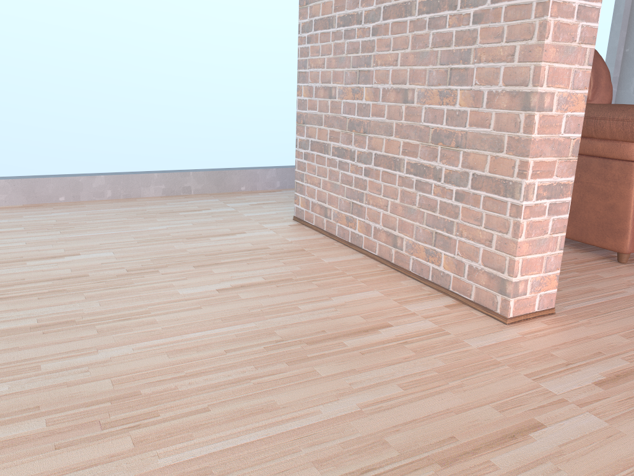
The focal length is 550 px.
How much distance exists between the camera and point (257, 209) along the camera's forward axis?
2.99 meters

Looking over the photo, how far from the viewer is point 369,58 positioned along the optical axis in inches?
81.7

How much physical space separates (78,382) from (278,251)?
1.12 metres

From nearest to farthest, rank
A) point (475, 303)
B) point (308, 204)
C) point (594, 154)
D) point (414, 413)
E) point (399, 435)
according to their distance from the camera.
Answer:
point (399, 435) → point (414, 413) → point (475, 303) → point (594, 154) → point (308, 204)

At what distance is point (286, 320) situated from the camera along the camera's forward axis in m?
1.57

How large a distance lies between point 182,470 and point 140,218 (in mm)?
1935

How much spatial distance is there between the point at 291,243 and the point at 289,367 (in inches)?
42.7

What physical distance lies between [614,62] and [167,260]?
459 cm

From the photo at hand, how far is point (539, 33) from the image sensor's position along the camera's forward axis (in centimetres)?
141

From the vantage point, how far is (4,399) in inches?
44.9

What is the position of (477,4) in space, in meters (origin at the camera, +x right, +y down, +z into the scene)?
(0.46, -0.67, 1.58)

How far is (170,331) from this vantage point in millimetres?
1478

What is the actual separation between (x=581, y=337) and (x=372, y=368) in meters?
0.64

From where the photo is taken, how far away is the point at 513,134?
1.51 metres

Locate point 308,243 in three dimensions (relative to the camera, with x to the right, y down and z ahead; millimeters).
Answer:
(-39, 23, 2373)

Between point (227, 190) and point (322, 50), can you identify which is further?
point (227, 190)

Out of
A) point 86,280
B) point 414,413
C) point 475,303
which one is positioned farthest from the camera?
point 86,280

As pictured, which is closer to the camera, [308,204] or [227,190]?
[308,204]

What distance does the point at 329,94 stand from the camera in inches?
93.0

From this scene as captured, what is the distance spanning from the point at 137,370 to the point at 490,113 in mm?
1174

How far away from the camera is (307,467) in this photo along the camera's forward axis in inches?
38.0

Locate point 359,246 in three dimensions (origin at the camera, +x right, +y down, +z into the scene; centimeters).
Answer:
(18, 3, 227)

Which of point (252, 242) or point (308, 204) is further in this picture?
point (308, 204)
